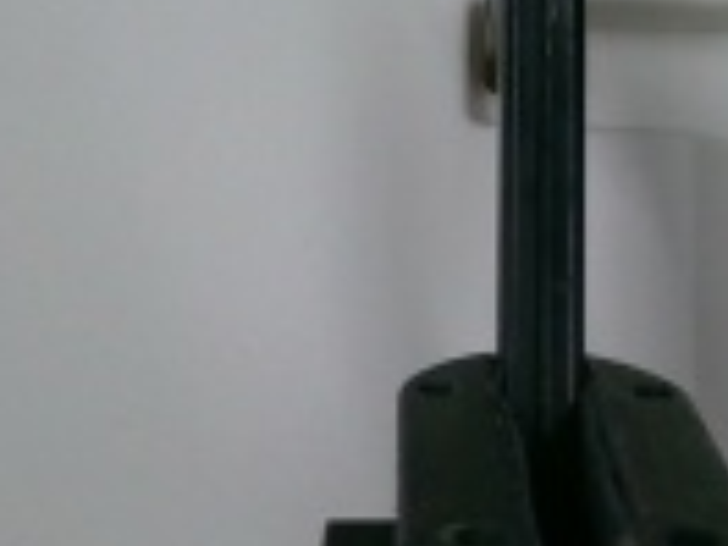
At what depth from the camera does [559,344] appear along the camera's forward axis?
9.6 centimetres

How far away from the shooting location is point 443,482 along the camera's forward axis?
8.5cm

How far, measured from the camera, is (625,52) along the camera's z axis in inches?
7.01

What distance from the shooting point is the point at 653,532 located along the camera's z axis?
0.250ft

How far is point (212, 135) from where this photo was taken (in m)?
0.174

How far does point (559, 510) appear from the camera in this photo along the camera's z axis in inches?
3.63

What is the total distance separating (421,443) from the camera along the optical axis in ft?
0.298

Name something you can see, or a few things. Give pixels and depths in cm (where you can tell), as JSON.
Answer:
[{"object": "thin handle", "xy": [543, 118], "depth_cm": 9.7}, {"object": "lid", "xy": [129, 256]}]
